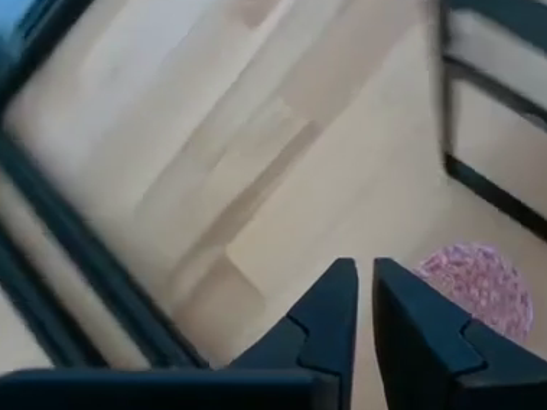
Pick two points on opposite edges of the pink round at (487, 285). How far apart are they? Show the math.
Real span ~ 5.3 cm
Edge pixels: (438, 251), (533, 317)
Span in the image = sqrt((533 - 438)**2 + (317 - 251)**2) = 116 px
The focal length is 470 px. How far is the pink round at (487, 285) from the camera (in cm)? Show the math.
Depth = focal length * real span / span in the image = 470 * 5.3 / 116 = 21.5 cm
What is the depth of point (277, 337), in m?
0.067
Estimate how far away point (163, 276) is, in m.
0.328
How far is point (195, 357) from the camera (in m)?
0.303
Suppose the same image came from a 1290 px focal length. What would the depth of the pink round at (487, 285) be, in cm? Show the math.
Depth = focal length * real span / span in the image = 1290 * 5.3 / 116 = 58.9 cm
